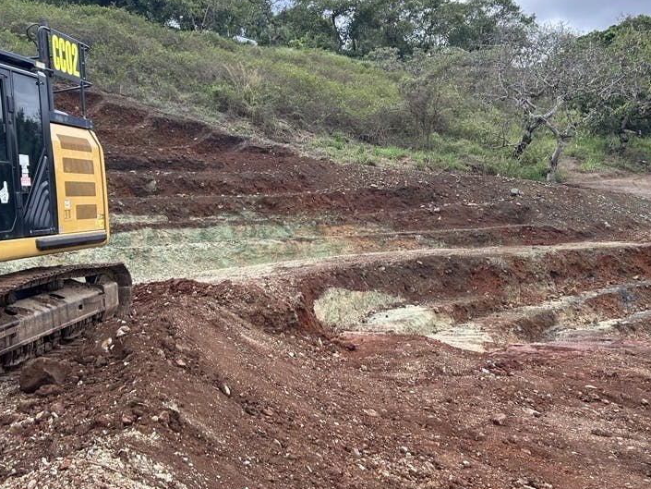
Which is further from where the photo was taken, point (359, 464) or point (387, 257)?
point (387, 257)

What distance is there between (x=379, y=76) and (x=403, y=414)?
91.2ft

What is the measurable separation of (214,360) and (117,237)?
25.3 feet

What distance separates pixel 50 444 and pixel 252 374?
1.93m

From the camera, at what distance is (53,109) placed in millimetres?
5870

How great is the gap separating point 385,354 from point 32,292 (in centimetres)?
421

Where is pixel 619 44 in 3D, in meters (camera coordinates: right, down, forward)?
(13.20, -8.97, 25.58)

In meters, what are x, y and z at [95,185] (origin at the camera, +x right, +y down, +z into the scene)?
(-2.58, -0.67, 6.51)

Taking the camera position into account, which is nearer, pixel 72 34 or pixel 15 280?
pixel 15 280

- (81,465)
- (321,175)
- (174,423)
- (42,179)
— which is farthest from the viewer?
(321,175)

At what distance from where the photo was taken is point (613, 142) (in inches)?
1213

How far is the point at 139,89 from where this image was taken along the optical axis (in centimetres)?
1881

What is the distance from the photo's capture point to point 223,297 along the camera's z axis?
25.8 feet

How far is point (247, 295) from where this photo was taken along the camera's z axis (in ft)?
27.0

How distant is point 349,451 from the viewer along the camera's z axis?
439cm

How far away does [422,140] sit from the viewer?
23.3 metres

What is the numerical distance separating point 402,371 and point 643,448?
2.58m

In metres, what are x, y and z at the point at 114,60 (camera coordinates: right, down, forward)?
(-7.17, -6.25, 19.48)

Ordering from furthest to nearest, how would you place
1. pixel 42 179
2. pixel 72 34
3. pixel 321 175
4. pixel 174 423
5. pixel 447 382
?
pixel 72 34 > pixel 321 175 > pixel 447 382 > pixel 42 179 > pixel 174 423

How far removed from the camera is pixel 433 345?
8.06 m

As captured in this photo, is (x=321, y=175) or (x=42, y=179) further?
(x=321, y=175)

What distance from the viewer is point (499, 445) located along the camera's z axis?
5004mm

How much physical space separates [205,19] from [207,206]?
22.4 meters
